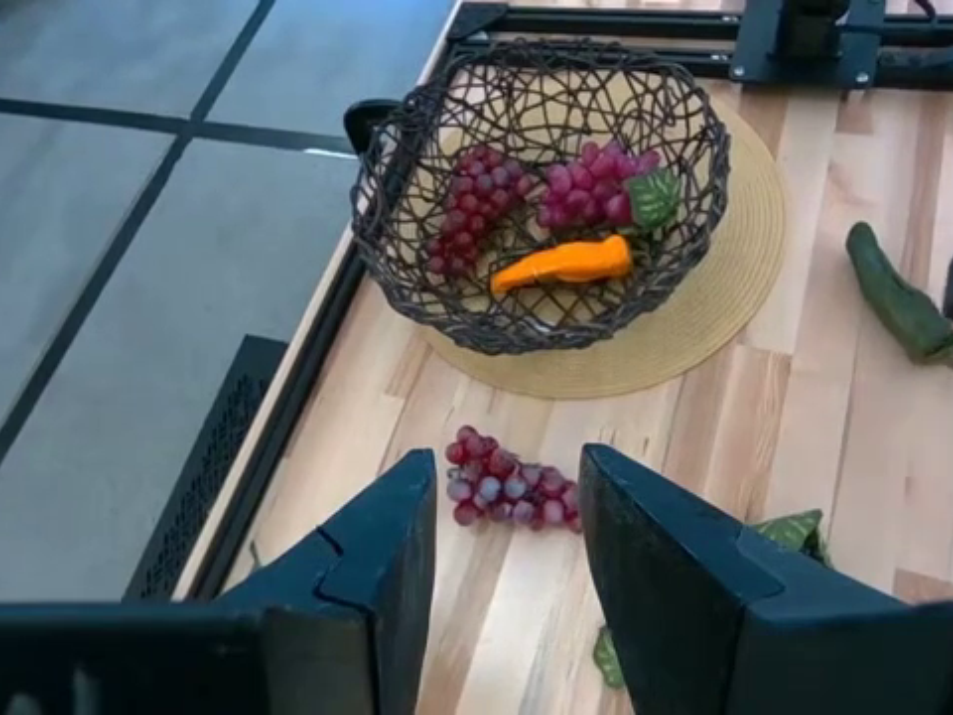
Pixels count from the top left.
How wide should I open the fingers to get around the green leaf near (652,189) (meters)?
About 0.043 meters
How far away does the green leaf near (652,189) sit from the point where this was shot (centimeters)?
About 54.5 centimeters
